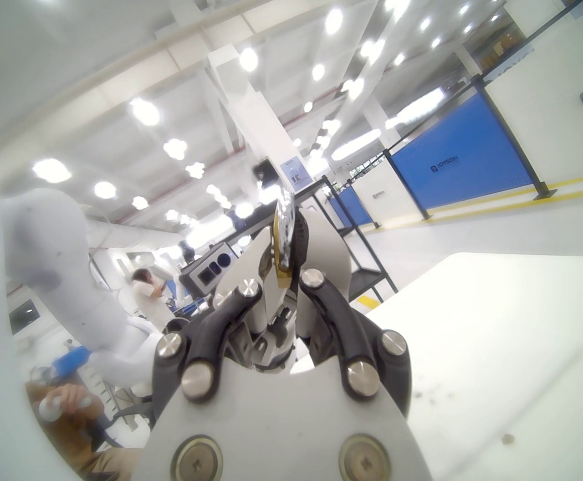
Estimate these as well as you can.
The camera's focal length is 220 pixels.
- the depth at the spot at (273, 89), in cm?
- 532.6 cm
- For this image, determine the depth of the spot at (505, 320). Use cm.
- 33.8 cm
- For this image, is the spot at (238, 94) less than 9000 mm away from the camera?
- Yes
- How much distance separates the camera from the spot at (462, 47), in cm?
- 629.1 cm
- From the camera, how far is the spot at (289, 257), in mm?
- 126 mm
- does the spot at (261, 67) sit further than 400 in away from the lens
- No
